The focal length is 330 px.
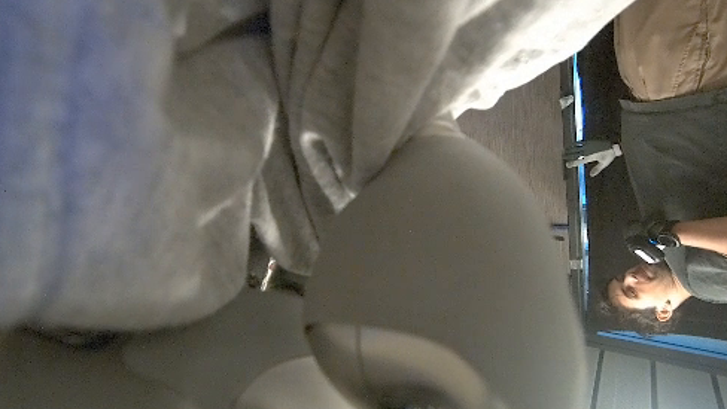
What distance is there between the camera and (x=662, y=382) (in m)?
1.72

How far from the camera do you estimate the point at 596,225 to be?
1944mm

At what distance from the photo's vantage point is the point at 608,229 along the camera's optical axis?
1.89m

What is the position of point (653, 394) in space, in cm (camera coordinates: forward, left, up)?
(166.7, -133.8, -82.4)

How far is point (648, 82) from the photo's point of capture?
46.21 inches

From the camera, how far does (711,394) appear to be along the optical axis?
5.283ft

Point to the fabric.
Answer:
(163,109)

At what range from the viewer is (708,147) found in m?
1.18

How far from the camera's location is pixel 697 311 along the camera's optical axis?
1.72 metres

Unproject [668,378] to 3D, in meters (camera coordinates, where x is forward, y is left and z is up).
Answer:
(1.730, -1.454, -0.778)

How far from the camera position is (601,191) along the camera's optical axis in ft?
6.21
